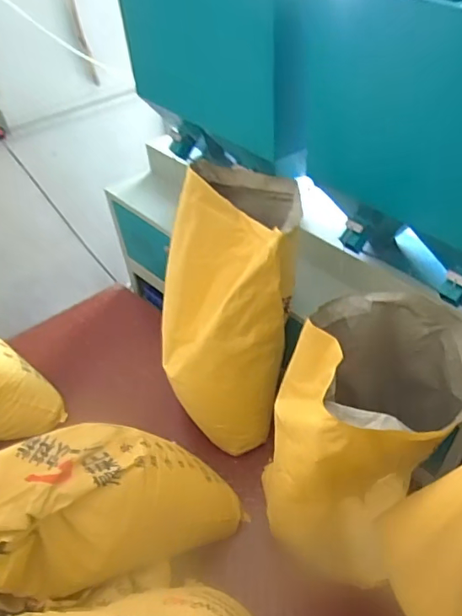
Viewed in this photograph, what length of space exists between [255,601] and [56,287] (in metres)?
1.417

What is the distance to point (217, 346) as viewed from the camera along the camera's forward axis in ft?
3.821

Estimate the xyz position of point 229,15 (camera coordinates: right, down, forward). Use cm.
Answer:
(1.4, -64.5, 129.3)

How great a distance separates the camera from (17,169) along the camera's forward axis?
1.838 m

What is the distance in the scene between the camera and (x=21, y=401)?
1412 millimetres

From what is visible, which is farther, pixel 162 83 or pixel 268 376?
pixel 162 83

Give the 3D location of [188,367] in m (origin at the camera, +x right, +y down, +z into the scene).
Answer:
(-0.102, 0.159, 1.201)

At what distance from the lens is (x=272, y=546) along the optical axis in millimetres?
1150

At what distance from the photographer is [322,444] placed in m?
0.762

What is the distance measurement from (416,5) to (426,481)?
0.926 meters

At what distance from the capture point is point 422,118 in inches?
43.20

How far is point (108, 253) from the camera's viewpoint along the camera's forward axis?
203.8cm

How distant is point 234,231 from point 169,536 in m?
0.722

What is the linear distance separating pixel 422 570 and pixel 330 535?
0.271 metres

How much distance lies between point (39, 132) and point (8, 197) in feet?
0.767

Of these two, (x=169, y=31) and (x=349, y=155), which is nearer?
(x=349, y=155)

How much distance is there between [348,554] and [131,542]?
0.445 meters

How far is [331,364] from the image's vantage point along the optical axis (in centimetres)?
81.6

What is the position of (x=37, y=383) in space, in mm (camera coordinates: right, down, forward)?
(-556, 240, 1465)

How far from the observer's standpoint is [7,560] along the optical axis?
2.583ft

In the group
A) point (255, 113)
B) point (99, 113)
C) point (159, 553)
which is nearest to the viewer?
point (159, 553)

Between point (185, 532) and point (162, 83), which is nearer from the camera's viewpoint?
point (185, 532)

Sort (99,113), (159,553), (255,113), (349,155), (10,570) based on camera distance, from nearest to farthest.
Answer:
1. (10,570)
2. (159,553)
3. (349,155)
4. (255,113)
5. (99,113)
